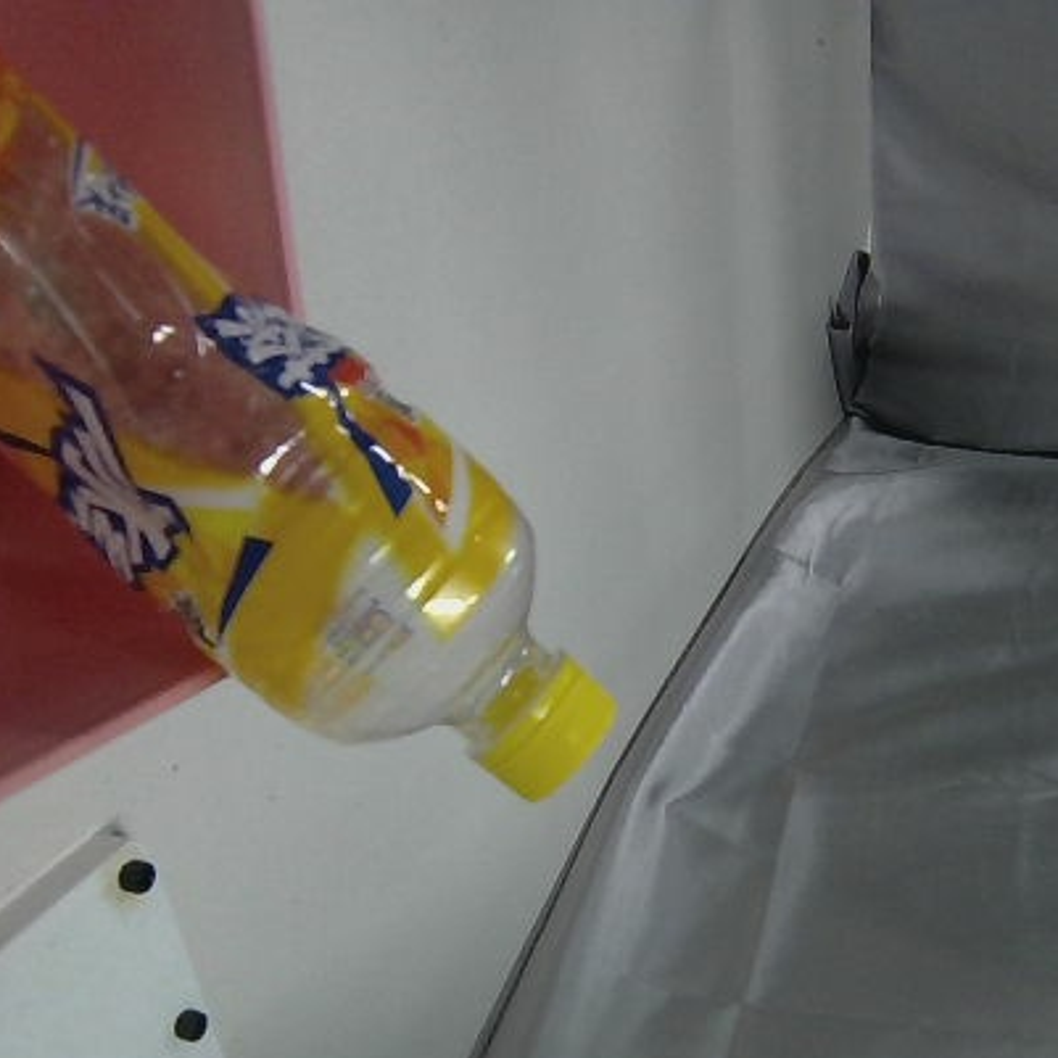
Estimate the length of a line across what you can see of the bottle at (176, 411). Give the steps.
Real size: about 5.7 cm
Edge pixels: (78, 523), (270, 306)
Apparent size = sqrt((270 - 78)^2 + (523 - 306)^2) = 290 px
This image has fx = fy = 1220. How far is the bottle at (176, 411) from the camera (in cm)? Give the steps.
Distance = focal length * real size / apparent size = 1220 * 5.7 / 290 = 24.0 cm
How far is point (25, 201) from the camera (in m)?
0.23
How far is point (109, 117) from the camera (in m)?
0.27
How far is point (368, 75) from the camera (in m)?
0.48
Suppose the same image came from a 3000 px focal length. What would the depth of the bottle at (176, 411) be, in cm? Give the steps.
Distance = focal length * real size / apparent size = 3000 * 5.7 / 290 = 59.0 cm
